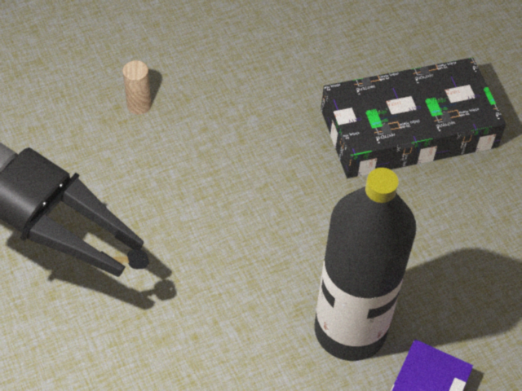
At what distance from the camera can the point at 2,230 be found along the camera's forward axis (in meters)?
1.339

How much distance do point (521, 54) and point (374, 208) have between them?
60.3cm

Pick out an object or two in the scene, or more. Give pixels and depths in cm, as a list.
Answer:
- box (411, 116): 139.2 cm
- bottle (364, 268): 107.3 cm

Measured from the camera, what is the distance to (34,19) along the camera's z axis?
154.0cm

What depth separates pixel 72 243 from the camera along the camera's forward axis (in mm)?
1156

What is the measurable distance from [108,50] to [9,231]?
1.051 feet

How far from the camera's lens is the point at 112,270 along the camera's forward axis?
45.84 inches

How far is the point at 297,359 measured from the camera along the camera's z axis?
125.2 centimetres

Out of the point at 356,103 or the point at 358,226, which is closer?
the point at 358,226

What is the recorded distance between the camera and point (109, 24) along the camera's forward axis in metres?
1.538

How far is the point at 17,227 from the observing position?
3.798 ft

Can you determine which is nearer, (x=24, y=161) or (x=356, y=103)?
(x=24, y=161)

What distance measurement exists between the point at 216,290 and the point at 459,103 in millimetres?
411

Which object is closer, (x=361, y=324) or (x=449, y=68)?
(x=361, y=324)

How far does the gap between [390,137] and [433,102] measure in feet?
0.280

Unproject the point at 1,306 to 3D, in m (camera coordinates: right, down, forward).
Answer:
(-0.312, 0.134, 1.279)

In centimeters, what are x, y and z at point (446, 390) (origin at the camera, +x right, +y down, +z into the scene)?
(21.0, 22.1, 120.6)

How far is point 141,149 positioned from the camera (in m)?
1.415
